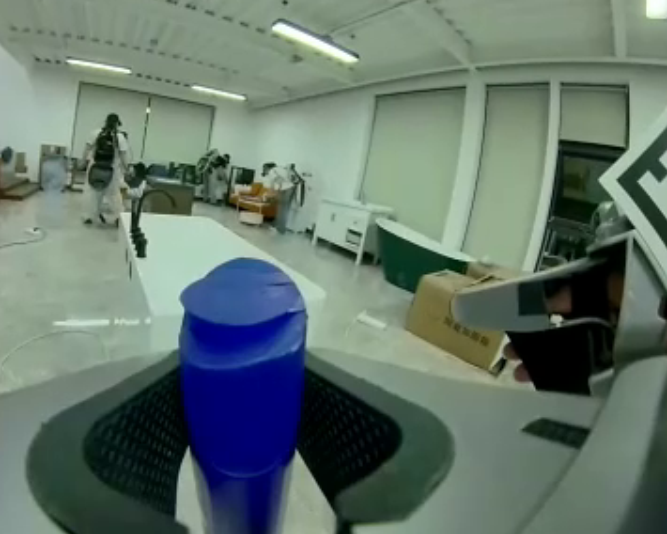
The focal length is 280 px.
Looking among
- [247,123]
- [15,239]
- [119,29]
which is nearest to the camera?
[15,239]

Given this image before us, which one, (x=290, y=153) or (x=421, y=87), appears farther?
(x=290, y=153)

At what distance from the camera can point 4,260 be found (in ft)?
4.29

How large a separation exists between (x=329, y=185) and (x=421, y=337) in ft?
11.01

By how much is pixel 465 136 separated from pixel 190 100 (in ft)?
17.11

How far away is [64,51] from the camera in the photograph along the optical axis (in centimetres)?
237.6

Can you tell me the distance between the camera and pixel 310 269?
343.0cm

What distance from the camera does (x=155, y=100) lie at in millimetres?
4316

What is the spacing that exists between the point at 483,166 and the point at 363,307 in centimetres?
239.7

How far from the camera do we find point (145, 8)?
1.82 metres

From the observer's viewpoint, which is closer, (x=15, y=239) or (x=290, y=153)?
(x=15, y=239)

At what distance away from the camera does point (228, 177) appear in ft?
18.90

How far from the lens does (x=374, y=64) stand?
3.72 metres

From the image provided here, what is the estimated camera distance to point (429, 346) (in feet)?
7.59

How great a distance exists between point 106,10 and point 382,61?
155.80 inches

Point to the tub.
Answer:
[418,258]

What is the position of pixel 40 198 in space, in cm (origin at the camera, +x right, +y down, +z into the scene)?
(-497.2, -101.3, 308.5)

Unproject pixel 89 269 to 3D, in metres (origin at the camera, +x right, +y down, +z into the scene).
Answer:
(-1.957, 0.105, 1.769)

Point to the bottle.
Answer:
(245, 427)
